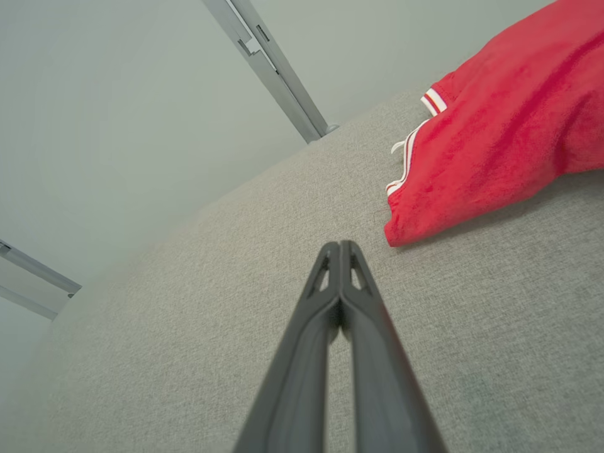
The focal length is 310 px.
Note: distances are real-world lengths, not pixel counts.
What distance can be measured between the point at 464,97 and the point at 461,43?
1.807ft

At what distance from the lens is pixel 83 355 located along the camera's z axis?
1.353ft

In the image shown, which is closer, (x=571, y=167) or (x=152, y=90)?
(x=571, y=167)

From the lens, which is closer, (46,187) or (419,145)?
(419,145)

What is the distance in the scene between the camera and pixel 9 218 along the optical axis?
91.0cm

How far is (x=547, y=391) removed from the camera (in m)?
0.128

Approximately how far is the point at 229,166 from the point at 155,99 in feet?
0.705

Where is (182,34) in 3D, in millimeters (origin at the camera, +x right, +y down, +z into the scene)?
(-235, -378, 623)

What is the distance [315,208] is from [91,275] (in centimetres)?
105.8

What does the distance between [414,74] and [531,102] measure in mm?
580

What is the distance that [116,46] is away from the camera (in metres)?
0.638

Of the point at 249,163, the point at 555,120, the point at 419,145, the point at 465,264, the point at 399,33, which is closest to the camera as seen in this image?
the point at 555,120

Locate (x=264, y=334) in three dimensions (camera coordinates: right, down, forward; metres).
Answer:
(-0.028, 0.082, 0.240)

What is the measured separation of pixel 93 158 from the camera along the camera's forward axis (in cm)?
79.9

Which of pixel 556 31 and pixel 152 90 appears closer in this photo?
pixel 556 31

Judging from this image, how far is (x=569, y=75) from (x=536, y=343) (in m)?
0.140

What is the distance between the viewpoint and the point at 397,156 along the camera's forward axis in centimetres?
28.2

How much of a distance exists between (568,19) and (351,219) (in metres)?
0.195

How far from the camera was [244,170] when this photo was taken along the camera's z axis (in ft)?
2.674

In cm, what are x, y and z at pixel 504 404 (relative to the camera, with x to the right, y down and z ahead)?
(9.4, 8.3, 13.4)

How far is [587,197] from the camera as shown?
0.160 metres

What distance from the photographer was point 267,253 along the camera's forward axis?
301 mm

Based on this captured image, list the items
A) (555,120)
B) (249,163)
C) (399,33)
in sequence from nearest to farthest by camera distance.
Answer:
(555,120)
(399,33)
(249,163)
